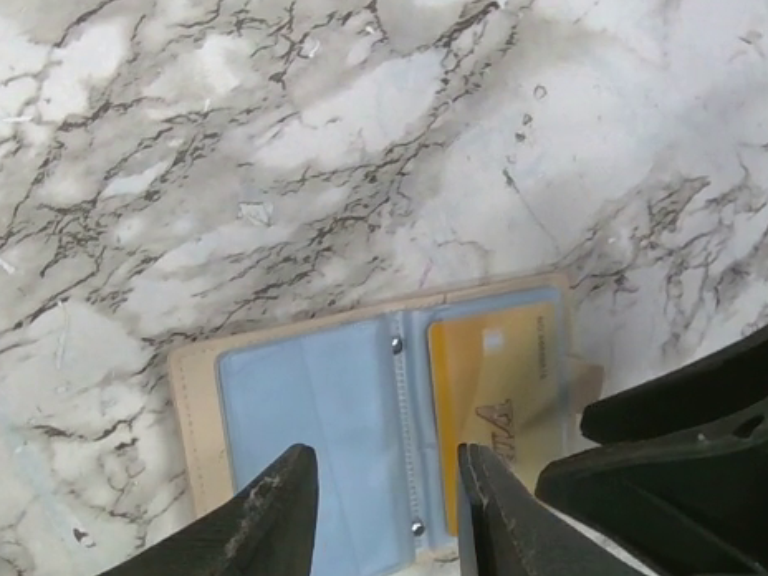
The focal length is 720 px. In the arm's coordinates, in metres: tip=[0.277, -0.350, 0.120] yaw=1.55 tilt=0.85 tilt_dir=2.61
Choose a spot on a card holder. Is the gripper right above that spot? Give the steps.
Card holder: at (328, 389)
Spot straight below the gripper: (252, 386)
Offset right in the picture ≈ 0.026 m
Offset up in the picture ≈ -0.003 m
Picture right, in the arm's axes = (cos(yaw), sin(yaw)) = (cos(1.55), sin(1.55)) = (0.021, 1.000)
Picture up, in the arm's axes = (-sin(yaw), cos(yaw)) = (-1.000, 0.021)
Move = offset right × picture right + offset up × picture up = 0.026 × (0.021, 1.000) + (-0.003) × (-1.000, 0.021) = (0.004, 0.026) m
Goal = tip + move = (0.277, -0.350) + (0.004, 0.026) = (0.281, -0.324) m
Length of the move = √(0.004² + 0.026²) = 0.026 m
Lined up (within 0.02 m)? 0.026 ≥ 0.02, so no
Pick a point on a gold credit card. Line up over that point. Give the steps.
Gold credit card: at (499, 406)
Spot straight below the gripper: (252, 386)
Offset right in the picture ≈ 0.093 m
Offset up in the picture ≈ -0.015 m
Picture right, in the arm's axes = (cos(yaw), sin(yaw)) = (cos(1.55), sin(1.55)) = (0.021, 1.000)
Picture up, in the arm's axes = (-sin(yaw), cos(yaw)) = (-1.000, 0.021)
Move = offset right × picture right + offset up × picture up = 0.093 × (0.021, 1.000) + (-0.015) × (-1.000, 0.021) = (0.017, 0.093) m
Goal = tip + move = (0.277, -0.350) + (0.017, 0.093) = (0.294, -0.257) m
Length of the move = √(0.017² + 0.093²) = 0.095 m
Already lined up (within 0.02 m)? 0.095 ≥ 0.02, so no
